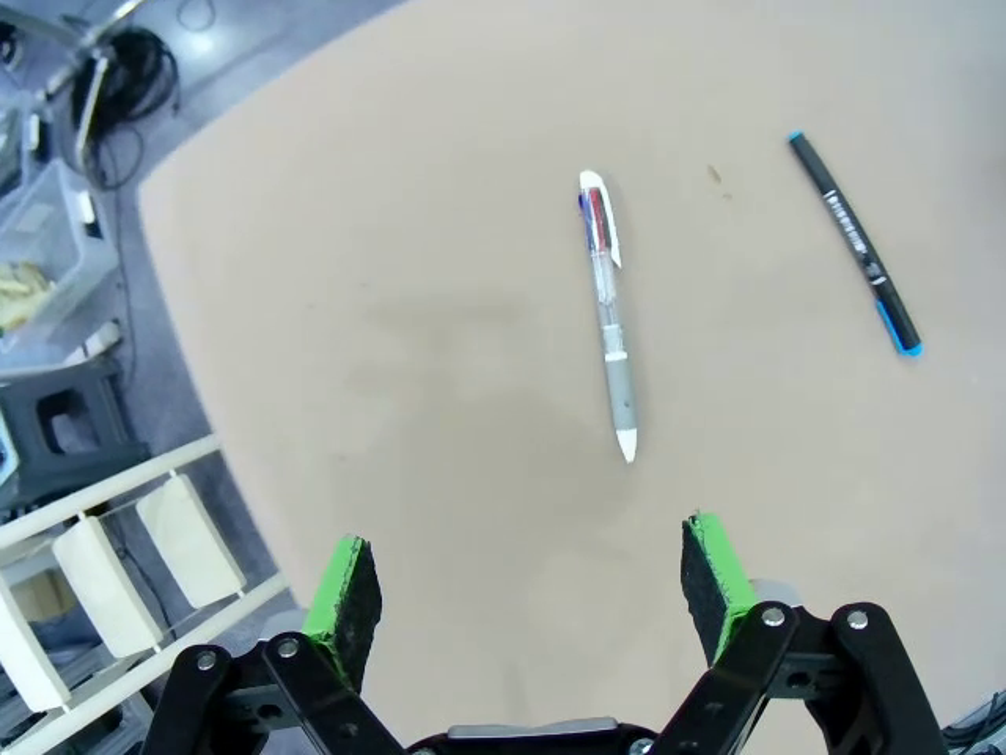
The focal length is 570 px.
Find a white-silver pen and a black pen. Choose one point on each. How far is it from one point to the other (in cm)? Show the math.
White-silver pen: pixel (609, 324), depth ~ 26.9 cm
Black pen: pixel (859, 244), depth ~ 24.3 cm
Gap across the image ~ 13.6 cm
Depth gap = 26.9 - 24.3 = 2.6 cm
Total distance = sqrt(gap across the image**2 + depth gap**2) = sqrt(13.6**2 + 2.6**2) = 13.8 cm
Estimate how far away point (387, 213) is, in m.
0.287
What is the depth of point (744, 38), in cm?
24.7
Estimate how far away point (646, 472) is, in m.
0.282
